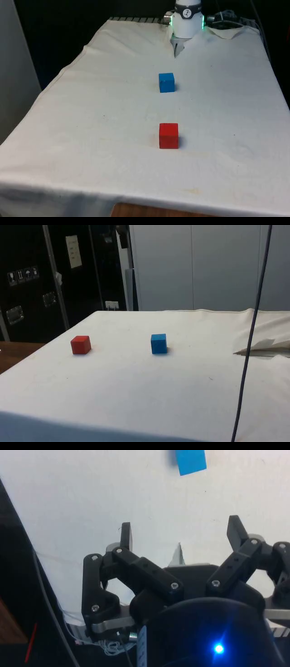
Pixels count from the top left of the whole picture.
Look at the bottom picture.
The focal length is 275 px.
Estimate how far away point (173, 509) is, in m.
0.63
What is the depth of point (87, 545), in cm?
70.9
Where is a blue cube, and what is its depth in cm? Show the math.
Position in the image: (190, 461)
Opposite edges: (177, 463), (205, 459)
Size in the image = sqrt((205 - 177)^2 + (463 - 459)^2) = 28 px
True size: about 5.1 cm
Distance from the camera = focal length * true size / size in the image = 275 * 5.1 / 28 = 50.1 cm
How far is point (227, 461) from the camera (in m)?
0.55
